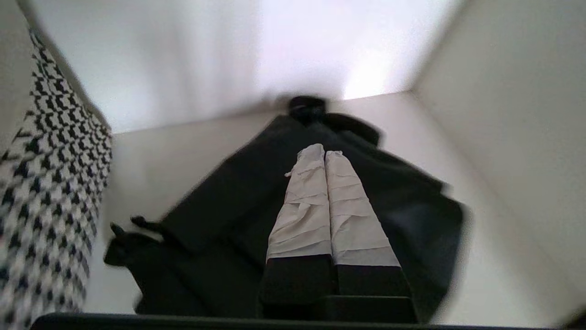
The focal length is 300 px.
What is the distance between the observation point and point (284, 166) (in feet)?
1.456

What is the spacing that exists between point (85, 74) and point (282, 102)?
30.5cm

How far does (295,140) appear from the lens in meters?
0.485

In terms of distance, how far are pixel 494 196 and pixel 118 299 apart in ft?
2.114

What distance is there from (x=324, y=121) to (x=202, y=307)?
37.6cm

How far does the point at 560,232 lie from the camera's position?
1.534 ft

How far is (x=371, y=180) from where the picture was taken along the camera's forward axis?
415 millimetres

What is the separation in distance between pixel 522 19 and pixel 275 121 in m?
0.433

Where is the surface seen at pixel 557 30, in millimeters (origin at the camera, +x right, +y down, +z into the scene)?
(388, -201, 425)

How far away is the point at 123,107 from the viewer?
1.435 ft

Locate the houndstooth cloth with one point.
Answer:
[50, 192]

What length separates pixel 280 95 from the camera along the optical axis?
0.537 meters

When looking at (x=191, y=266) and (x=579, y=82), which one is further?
(x=579, y=82)

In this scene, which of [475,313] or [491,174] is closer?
[475,313]

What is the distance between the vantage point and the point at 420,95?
70.6 cm

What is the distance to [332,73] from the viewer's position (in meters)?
0.553

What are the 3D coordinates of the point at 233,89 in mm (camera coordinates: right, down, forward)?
(-95, -130, 483)

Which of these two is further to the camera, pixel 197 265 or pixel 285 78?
pixel 285 78
